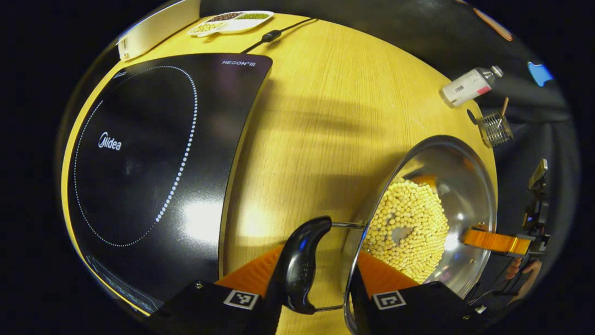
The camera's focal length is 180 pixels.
**Question:** Based on this photo, what's the distance between the pot near x=433, y=223 and the spot at x=209, y=212? Round it.
**Answer:** The pot near x=433, y=223 and the spot at x=209, y=212 are 25 centimeters apart.

**Question:** Let me know whether the worktop near x=322, y=129 is farther from the camera than 9 centimeters.
**Answer:** Yes.

**Question:** How far away does the spot at x=382, y=277 sit from the point where this was shot? Round it.
**Answer:** The distance between the lens and the spot at x=382, y=277 is 8 centimeters.

**Question:** Depth estimate for the pot near x=433, y=223, please. Round it.
**Answer:** The distance from the camera to the pot near x=433, y=223 is 17 centimeters.

**Question:** Say the depth of the spot at x=412, y=92. Round it.
**Answer:** The distance from the camera to the spot at x=412, y=92 comes out to 24 centimeters.

**Question:** Is the spot at x=209, y=212 farther from the camera than the spot at x=392, y=288, or is it the other way around?
**Answer:** Seen from the camera, of the spot at x=209, y=212 and the spot at x=392, y=288 the further one is the spot at x=209, y=212.

**Question:** Which of the two, the spot at x=309, y=73 or the spot at x=184, y=181, is further from the camera?
**Answer:** Of the spot at x=309, y=73 and the spot at x=184, y=181, the more remote from the camera is the spot at x=309, y=73.

**Question:** please estimate depth for the spot at x=385, y=166
Round it.
**Answer:** The distance between the lens and the spot at x=385, y=166 is 19 centimeters.

